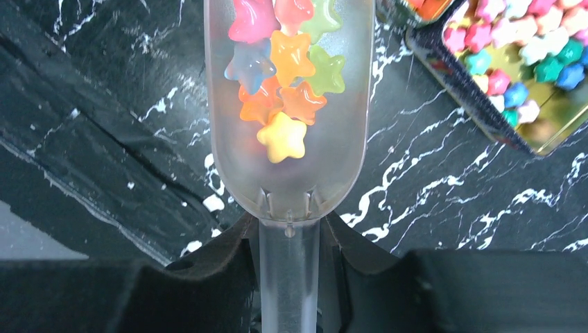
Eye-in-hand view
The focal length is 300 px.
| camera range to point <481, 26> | 10.2 in |
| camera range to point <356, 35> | 4.2 in |
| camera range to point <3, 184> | 10.4 in |
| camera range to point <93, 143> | 10.5 in |
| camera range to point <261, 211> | 4.5 in |
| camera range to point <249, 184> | 4.4 in |
